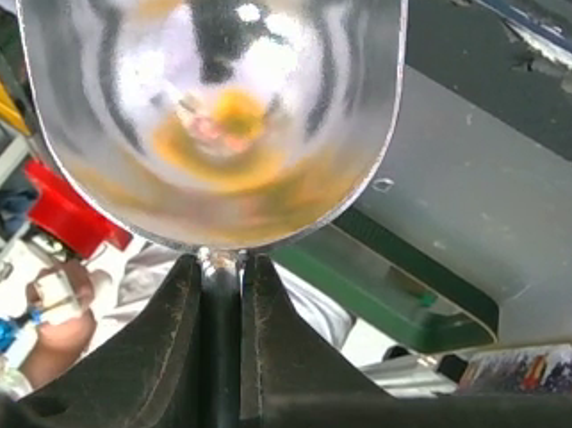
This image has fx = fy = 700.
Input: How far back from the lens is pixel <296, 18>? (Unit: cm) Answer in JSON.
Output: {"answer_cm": 12.2}
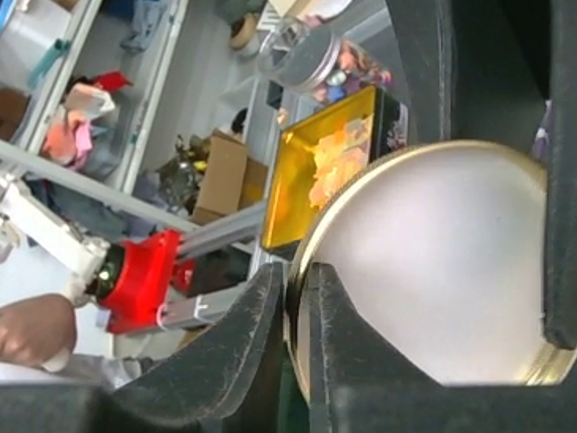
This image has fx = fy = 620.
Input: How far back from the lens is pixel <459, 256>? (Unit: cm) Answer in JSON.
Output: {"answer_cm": 15.8}
